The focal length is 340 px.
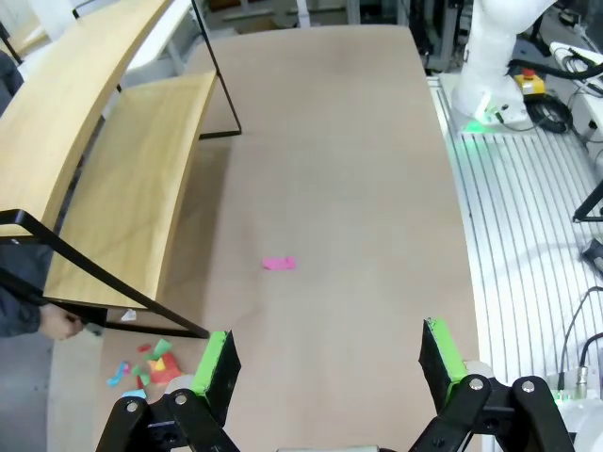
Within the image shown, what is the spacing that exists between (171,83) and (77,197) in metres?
0.250

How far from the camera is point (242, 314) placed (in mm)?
492

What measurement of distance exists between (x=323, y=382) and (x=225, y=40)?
903 mm

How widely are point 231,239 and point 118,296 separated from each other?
23.1 cm

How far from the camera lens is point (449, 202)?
0.538m

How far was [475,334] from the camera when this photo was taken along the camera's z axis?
43.5 centimetres

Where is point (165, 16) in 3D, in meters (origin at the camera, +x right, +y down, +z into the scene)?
(-0.519, -0.795, 1.011)

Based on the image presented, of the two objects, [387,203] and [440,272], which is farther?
[387,203]

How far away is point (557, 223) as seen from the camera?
2.087 feet

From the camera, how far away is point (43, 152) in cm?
22.2

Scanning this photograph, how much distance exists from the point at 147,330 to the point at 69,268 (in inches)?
6.80

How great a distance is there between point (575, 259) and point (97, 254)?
2.914 feet

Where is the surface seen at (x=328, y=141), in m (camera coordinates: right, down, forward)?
(0.042, -0.169, 0.626)

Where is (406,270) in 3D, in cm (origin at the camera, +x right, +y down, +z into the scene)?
(15.0, 5.8, 49.4)

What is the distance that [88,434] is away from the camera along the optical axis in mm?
1185

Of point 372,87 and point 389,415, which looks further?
point 372,87

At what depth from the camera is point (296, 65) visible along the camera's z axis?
0.755 meters

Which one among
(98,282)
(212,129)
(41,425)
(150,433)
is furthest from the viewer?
(41,425)

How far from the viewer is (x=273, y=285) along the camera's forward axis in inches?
19.99

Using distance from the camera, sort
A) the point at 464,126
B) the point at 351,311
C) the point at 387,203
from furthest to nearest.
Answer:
1. the point at 464,126
2. the point at 387,203
3. the point at 351,311

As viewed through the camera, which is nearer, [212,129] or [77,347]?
[212,129]

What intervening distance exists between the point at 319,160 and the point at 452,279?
30.7cm

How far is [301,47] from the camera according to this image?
0.793m
